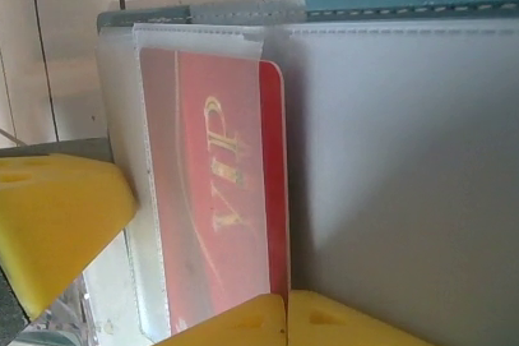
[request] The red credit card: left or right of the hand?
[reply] It's left for the red credit card.
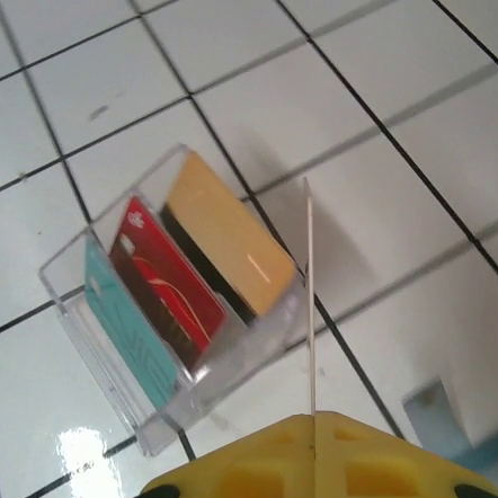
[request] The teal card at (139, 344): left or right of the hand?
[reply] It's left for the teal card at (139, 344).
